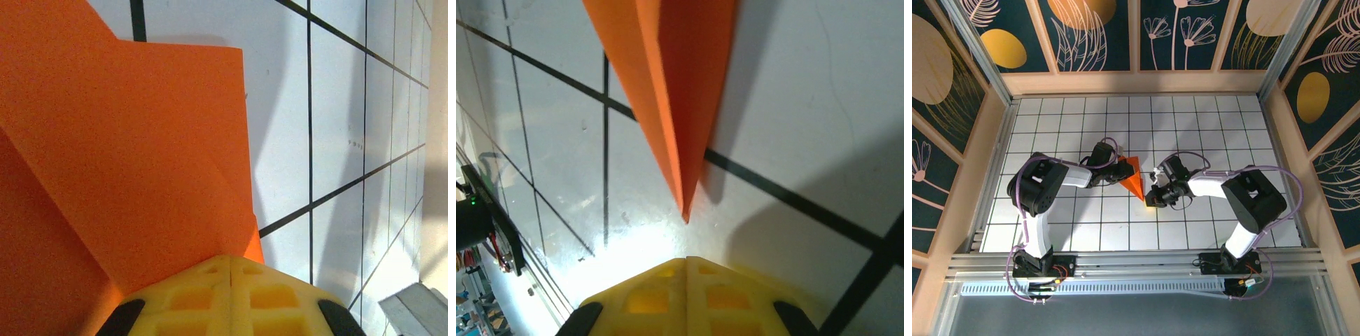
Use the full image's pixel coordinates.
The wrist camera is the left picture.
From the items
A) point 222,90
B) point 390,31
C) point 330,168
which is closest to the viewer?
point 222,90

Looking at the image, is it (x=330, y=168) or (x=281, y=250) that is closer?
(x=281, y=250)

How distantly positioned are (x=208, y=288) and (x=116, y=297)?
0.075ft

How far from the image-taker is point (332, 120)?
0.170 metres

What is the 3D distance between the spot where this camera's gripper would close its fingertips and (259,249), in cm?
2.2

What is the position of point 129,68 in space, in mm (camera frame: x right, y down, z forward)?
(-22, -24, 66)

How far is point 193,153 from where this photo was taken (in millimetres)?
83

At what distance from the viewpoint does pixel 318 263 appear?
16.7cm

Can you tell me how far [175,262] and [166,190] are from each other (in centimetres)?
2.1

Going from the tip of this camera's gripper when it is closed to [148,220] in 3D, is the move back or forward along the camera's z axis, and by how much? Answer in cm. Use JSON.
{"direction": "back", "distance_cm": 2.2}

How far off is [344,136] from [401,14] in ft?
0.709

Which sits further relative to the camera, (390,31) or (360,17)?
(390,31)

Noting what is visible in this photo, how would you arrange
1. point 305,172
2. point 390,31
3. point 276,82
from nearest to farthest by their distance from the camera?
point 276,82
point 305,172
point 390,31

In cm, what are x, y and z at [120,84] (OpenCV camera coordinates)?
(-2.4, -2.0, 6.5)

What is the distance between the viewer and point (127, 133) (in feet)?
0.218

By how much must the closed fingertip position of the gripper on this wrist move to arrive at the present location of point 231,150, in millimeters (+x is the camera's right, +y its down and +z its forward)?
(2, -41, 3)

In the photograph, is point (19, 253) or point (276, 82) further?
point (276, 82)

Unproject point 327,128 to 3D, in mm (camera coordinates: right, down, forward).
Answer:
(62, -25, 165)

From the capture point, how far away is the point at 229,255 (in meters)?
0.089

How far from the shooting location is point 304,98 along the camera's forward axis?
0.141m

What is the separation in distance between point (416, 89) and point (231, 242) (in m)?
0.433

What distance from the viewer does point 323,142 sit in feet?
0.528

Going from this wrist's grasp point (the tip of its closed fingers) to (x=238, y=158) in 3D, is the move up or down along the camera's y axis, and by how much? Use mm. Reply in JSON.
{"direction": "up", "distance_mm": 38}

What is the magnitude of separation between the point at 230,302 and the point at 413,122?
44.4 cm

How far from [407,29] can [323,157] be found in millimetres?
284

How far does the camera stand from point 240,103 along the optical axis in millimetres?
99

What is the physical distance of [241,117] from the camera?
0.329 feet
